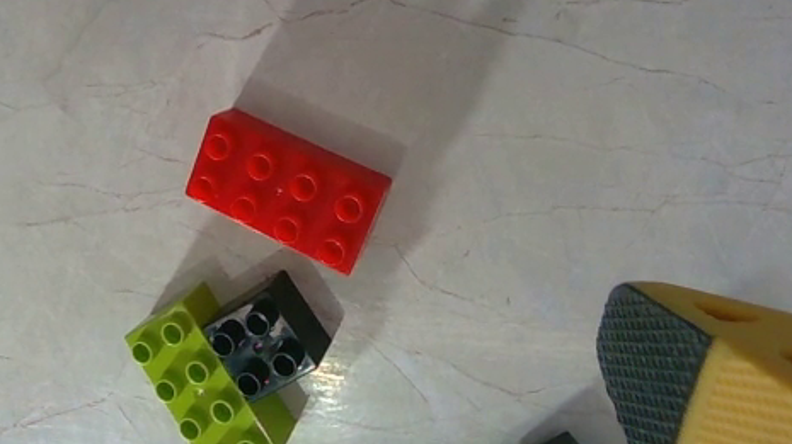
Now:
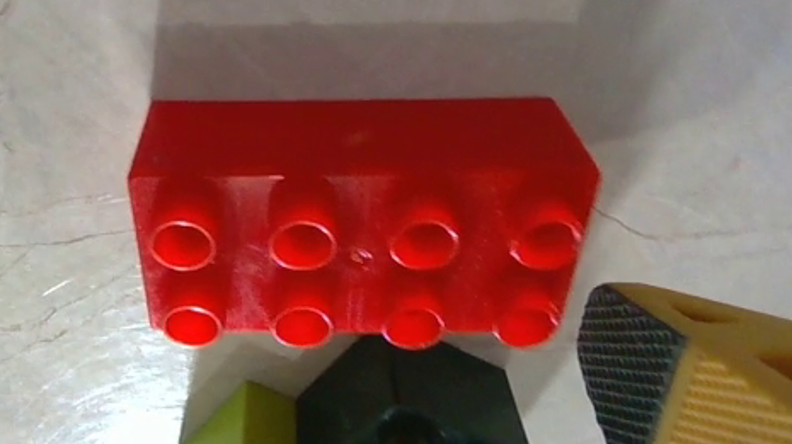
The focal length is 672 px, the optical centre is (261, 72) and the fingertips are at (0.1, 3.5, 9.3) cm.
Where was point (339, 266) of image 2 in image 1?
[269, 188]
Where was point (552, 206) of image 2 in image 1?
[356, 194]
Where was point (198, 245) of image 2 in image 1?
[223, 148]
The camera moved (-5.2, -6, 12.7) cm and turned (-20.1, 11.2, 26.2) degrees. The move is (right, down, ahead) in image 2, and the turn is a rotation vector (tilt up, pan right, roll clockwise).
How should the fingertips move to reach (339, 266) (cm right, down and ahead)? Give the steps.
Same point in image 1: (269, 188)
Lens distortion: small
With the camera's turn undone = (269, 188) rotated by (20.1, -11.2, -26.2) degrees = (137, -28)
Disparity in y = -28 − 266 = -294 px
Pixels from centre = -28 − 72 = -100 px
Depth = (focal length × move down − pixels from centre × move ahead) / disparity = (672 × (-6) − (-100) × 12.7) / (-294) = (-4032 − (-1270)) / (-294) = -2762 / (-294) = 9.4 cm
Right of the camera = (x − centre x) × depth / focal length = (339 − 261) × 9.4 / 672 = 1.1 cm
Down from the camera = (y − centre y) × depth / focal length = (266 − 72) × 9.4 / 672 = 2.7 cm
From the fingertips = (right, down, depth) − fingertips = (1.1, 2.7, 9.4) − (0.1, 3.5, 9.3) = (1.0, -0.8, 0.1) cm
Would closing now pinch that exact spot? yes
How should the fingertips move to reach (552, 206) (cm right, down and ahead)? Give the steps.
Same point in image 1: (356, 194)
Lens distortion: small
With the camera's turn undone = (356, 194) rotated by (20.1, -11.2, -26.2) degrees = (217, -61)
Disparity in x = 217 − 552 = -335 px
Pixels from centre = 217 − 261 = -44 px
Depth = (focal length × move right − pixels from centre × move ahead) / disparity = (672 × (-5.2) − (-44) × 12.7) / (-335) = (-3494.4 − (-558.8)) / (-335) = -2935.6 / (-335) = 8.8 cm
Right of the camera = (x − centre x) × depth / focal length = (552 − 261) × 8.8 / 672 = 3.8 cm
Down from the camera = (y − centre y) × depth / focal length = (206 − 72) × 8.8 / 672 = 1.8 cm
From the fingertips = (right, down, depth) − fingertips = (3.8, 1.8, 8.8) − (0.1, 3.5, 9.3) = (3.7, -1.7, -0.5) cm
Would closing now pinch that exact spot? maybe
